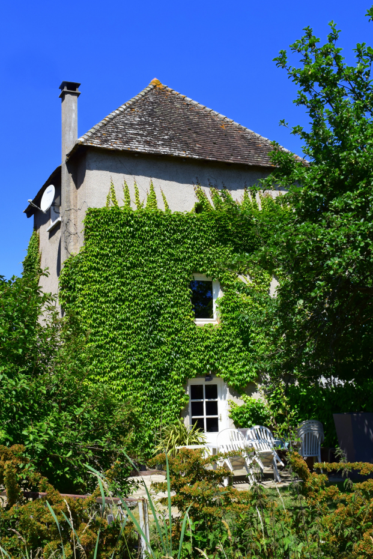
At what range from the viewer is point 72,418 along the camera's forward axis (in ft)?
16.2

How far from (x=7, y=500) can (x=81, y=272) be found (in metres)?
8.36

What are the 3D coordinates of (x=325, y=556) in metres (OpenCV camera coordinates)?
(0.84, 1.67, 3.08)

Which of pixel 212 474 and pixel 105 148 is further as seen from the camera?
pixel 105 148

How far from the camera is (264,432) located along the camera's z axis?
35.7 feet

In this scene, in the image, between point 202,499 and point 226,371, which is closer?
point 202,499

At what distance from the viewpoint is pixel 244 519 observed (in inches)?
133

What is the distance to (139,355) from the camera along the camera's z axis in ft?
38.3

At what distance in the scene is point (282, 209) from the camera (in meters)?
13.6

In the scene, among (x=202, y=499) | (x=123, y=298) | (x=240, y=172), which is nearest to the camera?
(x=202, y=499)

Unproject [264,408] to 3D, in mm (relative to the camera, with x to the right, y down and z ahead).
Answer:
(1939, 3210, 12689)

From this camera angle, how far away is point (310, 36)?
26.4ft

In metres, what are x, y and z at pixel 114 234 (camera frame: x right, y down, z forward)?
(-1.72, -1.07, 12.10)

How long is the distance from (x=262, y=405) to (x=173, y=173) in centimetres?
637

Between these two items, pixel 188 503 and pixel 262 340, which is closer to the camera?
pixel 188 503

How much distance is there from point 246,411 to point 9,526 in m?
9.67

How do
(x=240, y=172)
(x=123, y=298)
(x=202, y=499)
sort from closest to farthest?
(x=202, y=499), (x=123, y=298), (x=240, y=172)

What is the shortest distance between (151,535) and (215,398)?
8260mm

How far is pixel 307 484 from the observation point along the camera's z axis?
3.53 metres

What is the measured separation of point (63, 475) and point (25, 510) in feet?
4.71

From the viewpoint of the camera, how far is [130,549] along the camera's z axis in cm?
397

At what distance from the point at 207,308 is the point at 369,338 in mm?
4892

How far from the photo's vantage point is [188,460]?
3.78m
